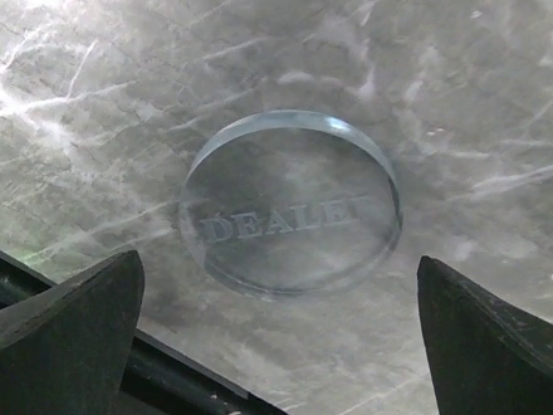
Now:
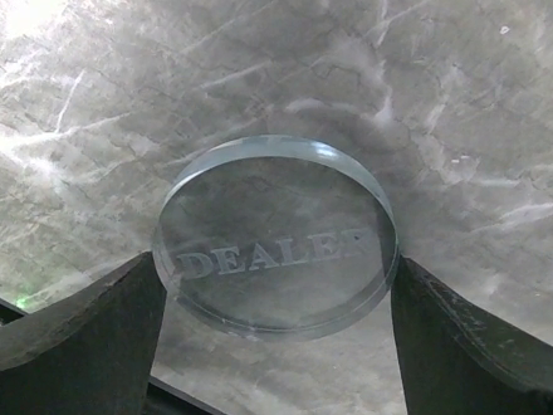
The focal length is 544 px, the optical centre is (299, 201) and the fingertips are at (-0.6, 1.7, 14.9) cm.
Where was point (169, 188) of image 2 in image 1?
[179, 153]
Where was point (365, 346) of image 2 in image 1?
[347, 308]
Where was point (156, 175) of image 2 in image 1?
[158, 139]
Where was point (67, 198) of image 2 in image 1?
[75, 159]
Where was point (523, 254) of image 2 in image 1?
[492, 223]
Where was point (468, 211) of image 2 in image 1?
[442, 181]
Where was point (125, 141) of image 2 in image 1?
[130, 107]
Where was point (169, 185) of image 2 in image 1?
[171, 150]
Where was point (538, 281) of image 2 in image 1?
[506, 249]
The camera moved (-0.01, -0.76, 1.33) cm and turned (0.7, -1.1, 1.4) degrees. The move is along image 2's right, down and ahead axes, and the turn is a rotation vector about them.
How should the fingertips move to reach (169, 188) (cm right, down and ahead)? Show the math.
Match in image 1: (179, 153)
Lens distortion: small
Corrected for the turn = (179, 153) rotated by (-0.7, 1.1, -1.4) degrees = (189, 163)
Shift in y = 163 - 188 = -25 px
Pixels from centre = 163 - 201 = -38 px
Depth = (focal length * move down - pixels from centre * move ahead) / shift = (544 * (-0.76) - (-38) * 1.33) / (-25) = (-413.44 - (-50.54)) / (-25) = -362.9 / (-25) = 14.5 cm
Right of the camera = (x - centre x) * depth / focal length = (169 - 299) * 14.5 / 544 = -3.5 cm
Down from the camera = (y - centre y) * depth / focal length = (188 - 201) * 14.5 / 544 = -0.3 cm
Offset = (right, down, depth) - fingertips = (-3.5, -0.3, 14.5) - (-0.6, 1.7, 14.9) = (-2.9, -2.0, -0.4) cm
Between the fingers? maybe
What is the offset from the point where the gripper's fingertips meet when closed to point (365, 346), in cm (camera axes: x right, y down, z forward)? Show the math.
Match in image 1: (347, 308)
Lens distortion: small
Corrected for the turn = (347, 308) rotated by (-0.7, 1.1, -1.4) degrees = (360, 314)
Shift in y = 314 - 346 = -32 px
Pixels from centre = 314 - 201 = 113 px
Depth = (focal length * move down - pixels from centre * move ahead) / shift = (544 * (-0.76) - 113 * 1.33) / (-32) = (-413.44 - 150.29) / (-32) = -563.73 / (-32) = 17.6 cm
Right of the camera = (x - centre x) * depth / focal length = (365 - 299) * 17.6 / 544 = 2.1 cm
Down from the camera = (y - centre y) * depth / focal length = (346 - 201) * 17.6 / 544 = 4.7 cm
Offset = (right, down, depth) - fingertips = (2.1, 4.7, 17.6) - (-0.6, 1.7, 14.9) = (2.7, 3.0, 2.7) cm
Between the fingers? no
